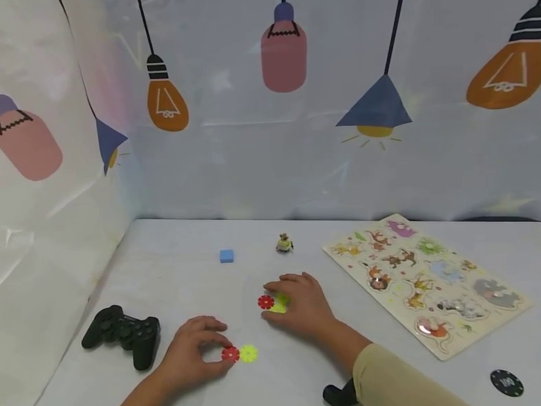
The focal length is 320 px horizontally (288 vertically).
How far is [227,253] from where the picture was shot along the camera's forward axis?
737 mm

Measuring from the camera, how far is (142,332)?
0.558 metres

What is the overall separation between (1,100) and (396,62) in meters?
0.617

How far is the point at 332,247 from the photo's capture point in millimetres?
745

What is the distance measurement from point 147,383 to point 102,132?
51.0cm

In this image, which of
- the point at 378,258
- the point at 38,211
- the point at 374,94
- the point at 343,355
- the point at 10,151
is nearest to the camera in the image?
the point at 10,151

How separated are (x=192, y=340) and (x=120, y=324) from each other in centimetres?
15.9

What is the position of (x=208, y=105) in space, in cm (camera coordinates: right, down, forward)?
(-12.5, -22.0, 62.2)

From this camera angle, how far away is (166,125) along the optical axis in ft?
2.146

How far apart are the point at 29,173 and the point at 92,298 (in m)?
0.358

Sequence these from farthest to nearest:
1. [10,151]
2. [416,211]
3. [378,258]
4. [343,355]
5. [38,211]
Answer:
[416,211], [378,258], [343,355], [38,211], [10,151]

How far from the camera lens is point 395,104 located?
2.035 feet

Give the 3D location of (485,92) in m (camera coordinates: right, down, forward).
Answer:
(0.367, -0.215, 0.609)

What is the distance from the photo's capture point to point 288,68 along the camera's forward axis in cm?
56.0

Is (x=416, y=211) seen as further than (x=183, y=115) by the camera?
Yes

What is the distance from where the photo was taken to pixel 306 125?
2.111 ft

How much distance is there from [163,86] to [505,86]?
60.8 centimetres

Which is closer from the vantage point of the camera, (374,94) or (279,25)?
(279,25)

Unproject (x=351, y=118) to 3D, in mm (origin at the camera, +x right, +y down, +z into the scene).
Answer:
(153, -183, 642)

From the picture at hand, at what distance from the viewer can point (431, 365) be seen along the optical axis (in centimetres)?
186.0

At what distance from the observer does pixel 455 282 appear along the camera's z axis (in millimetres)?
673

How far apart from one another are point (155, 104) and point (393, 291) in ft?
2.074
